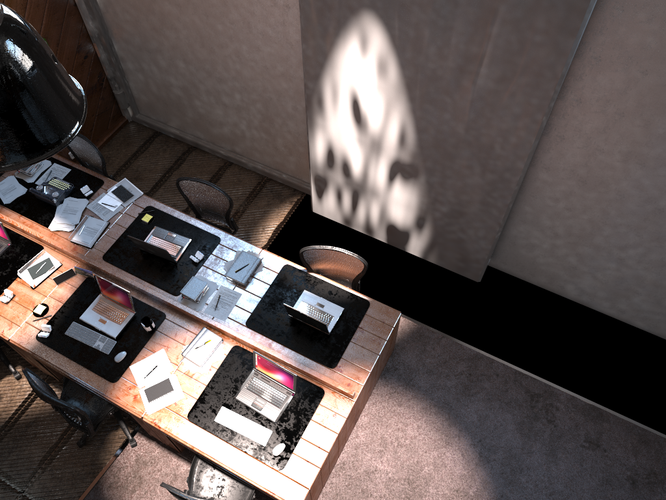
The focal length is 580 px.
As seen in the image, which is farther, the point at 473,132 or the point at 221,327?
the point at 221,327

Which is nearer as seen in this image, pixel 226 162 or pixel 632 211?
pixel 632 211

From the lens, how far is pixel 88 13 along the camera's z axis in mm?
5898

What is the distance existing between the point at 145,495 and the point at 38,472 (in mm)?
961

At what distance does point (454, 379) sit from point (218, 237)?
2514 mm

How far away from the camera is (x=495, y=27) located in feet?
11.6

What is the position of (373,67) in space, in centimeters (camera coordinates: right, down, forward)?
(30, -134, 425)

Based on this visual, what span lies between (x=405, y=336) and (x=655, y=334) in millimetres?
2394

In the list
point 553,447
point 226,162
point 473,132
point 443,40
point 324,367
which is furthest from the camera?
point 226,162

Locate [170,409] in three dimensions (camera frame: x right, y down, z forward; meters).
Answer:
(-1.24, 1.21, 4.40)

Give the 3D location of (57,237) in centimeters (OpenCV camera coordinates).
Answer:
(-252, -11, 528)

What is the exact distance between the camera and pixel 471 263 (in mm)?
5517

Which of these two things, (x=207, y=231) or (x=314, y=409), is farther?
(x=207, y=231)

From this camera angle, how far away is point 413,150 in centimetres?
472

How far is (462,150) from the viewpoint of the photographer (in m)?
4.45

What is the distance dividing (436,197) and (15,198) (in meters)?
3.97

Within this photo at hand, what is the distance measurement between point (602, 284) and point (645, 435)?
4.42 feet

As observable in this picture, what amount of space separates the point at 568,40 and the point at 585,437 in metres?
3.37

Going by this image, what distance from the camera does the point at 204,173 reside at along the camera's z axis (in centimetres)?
666

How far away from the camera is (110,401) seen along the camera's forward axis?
4.53 metres

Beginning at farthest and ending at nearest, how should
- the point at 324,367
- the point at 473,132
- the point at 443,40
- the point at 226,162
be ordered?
the point at 226,162
the point at 324,367
the point at 473,132
the point at 443,40

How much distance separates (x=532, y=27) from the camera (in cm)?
343

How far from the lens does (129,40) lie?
6.02 metres
